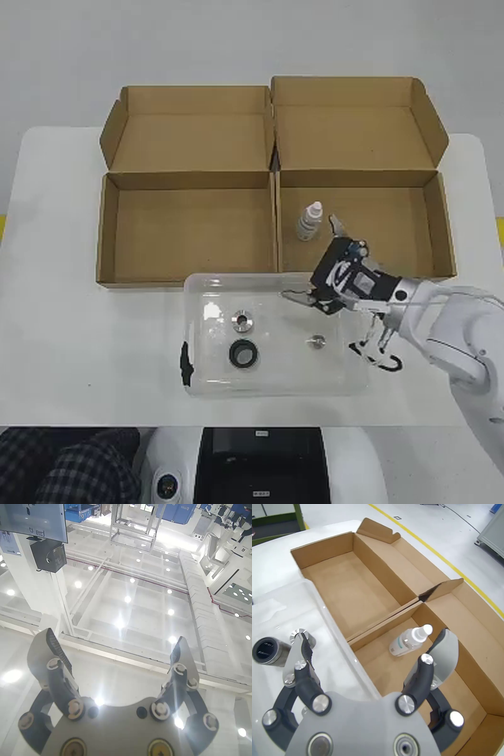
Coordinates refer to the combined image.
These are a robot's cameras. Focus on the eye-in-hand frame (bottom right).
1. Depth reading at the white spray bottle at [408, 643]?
Approximately 8.0 inches
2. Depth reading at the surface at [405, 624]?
Approximately 12.8 inches
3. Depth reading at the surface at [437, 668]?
Approximately 3.6 inches
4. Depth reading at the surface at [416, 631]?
Approximately 7.3 inches
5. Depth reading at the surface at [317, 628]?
Approximately 11.1 inches
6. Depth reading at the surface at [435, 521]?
Approximately 81.9 inches
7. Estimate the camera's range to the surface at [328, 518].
Approximately 60.6 inches
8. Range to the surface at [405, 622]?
Approximately 12.9 inches
